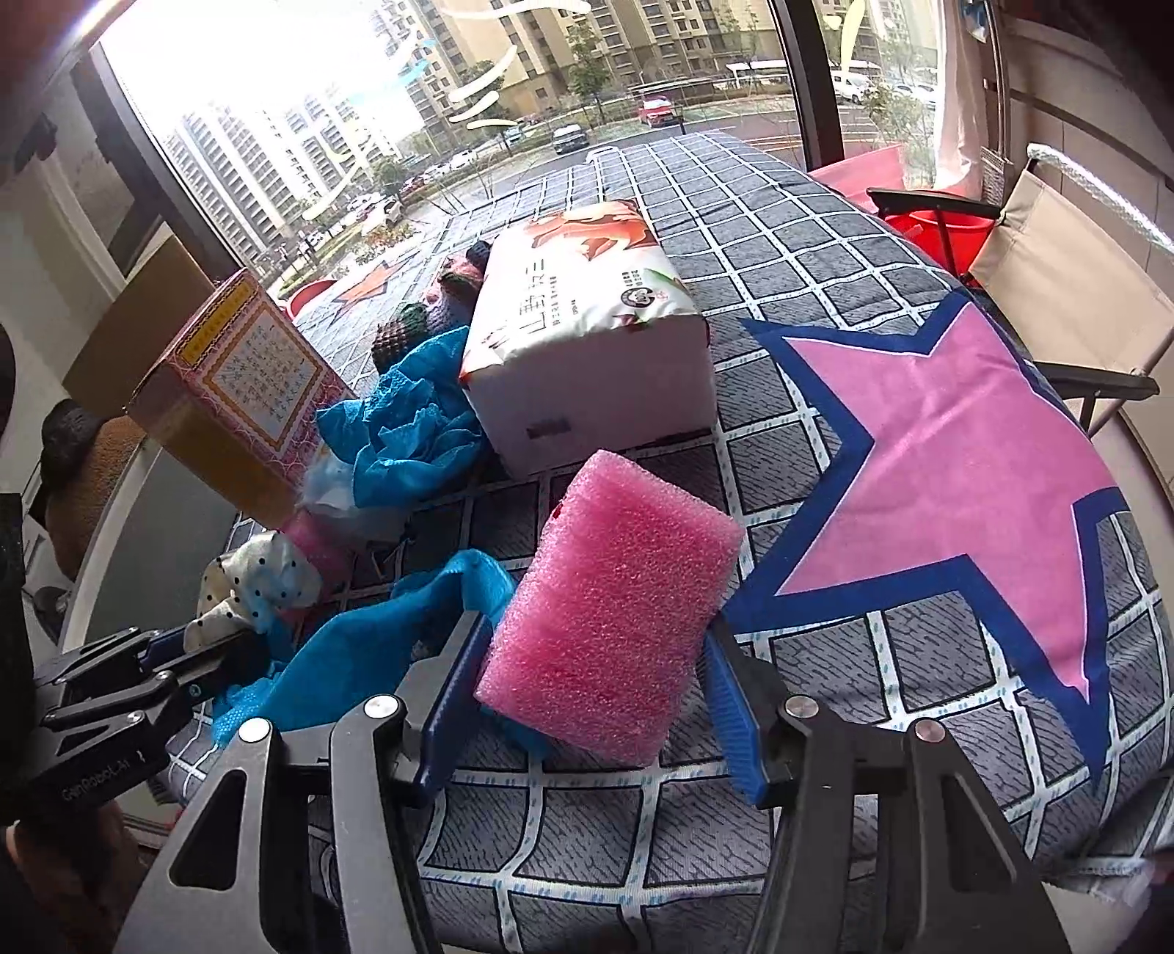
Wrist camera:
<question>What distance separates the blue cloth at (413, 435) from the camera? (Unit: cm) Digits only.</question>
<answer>16.3</answer>
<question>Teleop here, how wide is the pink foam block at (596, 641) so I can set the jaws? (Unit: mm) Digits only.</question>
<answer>45</answer>
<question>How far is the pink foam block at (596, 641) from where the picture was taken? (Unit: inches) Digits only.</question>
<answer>3.9</answer>
